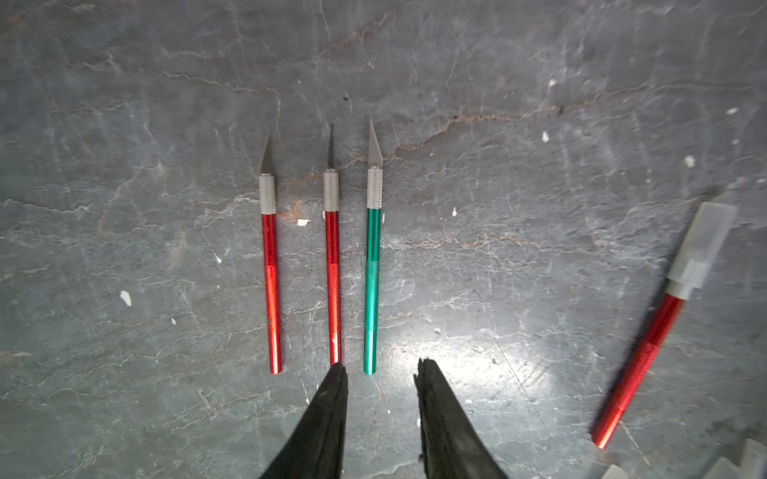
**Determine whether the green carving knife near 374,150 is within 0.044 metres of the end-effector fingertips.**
No

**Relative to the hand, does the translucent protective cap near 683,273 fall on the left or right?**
Right.

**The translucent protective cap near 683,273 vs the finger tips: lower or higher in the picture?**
Higher.

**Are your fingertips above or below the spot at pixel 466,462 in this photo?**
Above.

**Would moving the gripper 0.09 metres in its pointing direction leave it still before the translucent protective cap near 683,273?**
No

